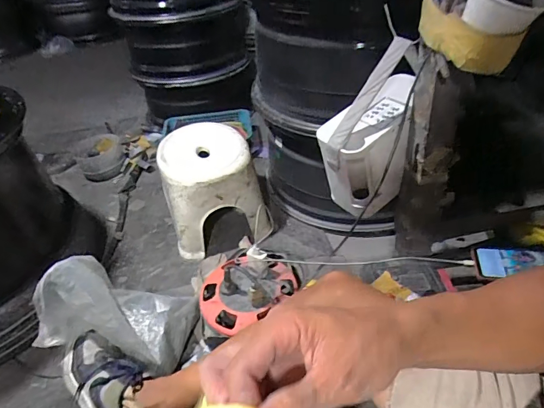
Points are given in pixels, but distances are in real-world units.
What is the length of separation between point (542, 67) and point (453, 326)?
93.4cm

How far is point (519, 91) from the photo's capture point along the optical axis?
99.9 centimetres

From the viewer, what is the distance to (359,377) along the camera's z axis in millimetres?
229

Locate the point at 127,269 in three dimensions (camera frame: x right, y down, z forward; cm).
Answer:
(-35.2, 16.0, 99.8)

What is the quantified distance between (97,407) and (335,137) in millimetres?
580

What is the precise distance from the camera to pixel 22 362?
0.836m

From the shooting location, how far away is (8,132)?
847 mm

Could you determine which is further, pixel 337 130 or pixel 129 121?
pixel 129 121

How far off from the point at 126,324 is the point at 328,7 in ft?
2.212

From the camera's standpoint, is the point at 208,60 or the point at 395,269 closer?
the point at 395,269

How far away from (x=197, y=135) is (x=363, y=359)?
847mm

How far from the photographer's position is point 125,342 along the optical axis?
727mm

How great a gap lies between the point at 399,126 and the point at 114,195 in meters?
0.876

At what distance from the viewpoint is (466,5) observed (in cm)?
46.0

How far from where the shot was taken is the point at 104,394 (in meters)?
0.671

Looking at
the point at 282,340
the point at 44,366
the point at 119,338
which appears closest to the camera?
the point at 282,340

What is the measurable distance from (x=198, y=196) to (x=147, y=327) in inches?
11.64

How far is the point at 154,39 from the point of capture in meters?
1.105

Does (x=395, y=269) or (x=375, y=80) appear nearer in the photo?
(x=375, y=80)

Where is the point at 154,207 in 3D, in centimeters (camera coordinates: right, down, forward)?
(-33.4, 0.9, 115.6)

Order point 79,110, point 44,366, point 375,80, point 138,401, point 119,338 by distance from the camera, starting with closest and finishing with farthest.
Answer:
point 375,80
point 138,401
point 119,338
point 44,366
point 79,110

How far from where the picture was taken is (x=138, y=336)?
74.4 centimetres

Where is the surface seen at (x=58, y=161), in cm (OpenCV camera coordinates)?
(-70.0, -14.1, 135.1)
